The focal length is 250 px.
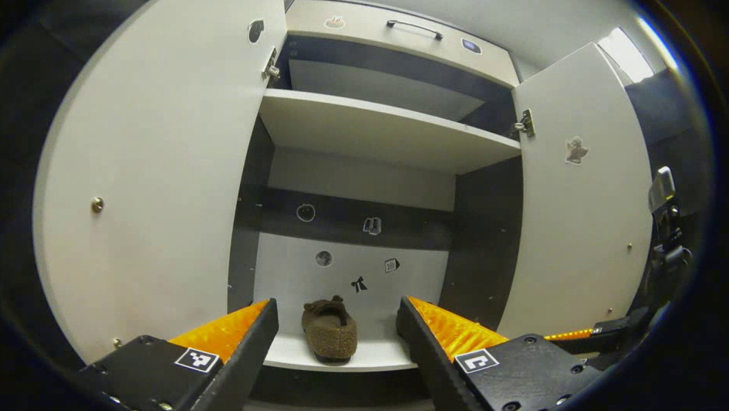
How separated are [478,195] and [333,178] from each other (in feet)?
1.156

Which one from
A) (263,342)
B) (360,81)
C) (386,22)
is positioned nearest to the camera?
(263,342)

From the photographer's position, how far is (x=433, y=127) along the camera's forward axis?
380 mm

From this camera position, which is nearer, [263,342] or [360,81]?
[263,342]

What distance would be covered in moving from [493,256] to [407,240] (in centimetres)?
22.4

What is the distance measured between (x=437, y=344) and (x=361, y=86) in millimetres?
599

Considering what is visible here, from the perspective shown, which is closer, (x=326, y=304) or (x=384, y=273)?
(x=326, y=304)

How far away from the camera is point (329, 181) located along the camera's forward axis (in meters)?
0.582

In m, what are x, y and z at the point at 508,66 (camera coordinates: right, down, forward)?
(0.355, -0.367, 0.423)

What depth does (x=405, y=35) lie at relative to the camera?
37.2 centimetres

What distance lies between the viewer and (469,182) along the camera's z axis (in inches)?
23.09

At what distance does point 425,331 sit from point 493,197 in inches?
18.33

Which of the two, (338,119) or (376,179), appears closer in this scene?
(338,119)

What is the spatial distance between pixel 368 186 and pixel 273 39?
429 mm

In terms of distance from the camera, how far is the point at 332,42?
367mm

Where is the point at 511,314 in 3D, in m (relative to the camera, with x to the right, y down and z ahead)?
(0.268, 0.226, 0.349)

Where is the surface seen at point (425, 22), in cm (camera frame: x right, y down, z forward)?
(14.7, -45.7, 39.0)

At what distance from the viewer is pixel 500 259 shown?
430mm

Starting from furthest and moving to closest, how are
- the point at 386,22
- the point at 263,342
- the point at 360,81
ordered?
the point at 360,81, the point at 386,22, the point at 263,342

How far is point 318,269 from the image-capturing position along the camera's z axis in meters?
0.554

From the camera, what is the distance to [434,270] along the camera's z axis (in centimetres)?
61.9

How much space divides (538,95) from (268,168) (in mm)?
613

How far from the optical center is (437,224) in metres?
0.636
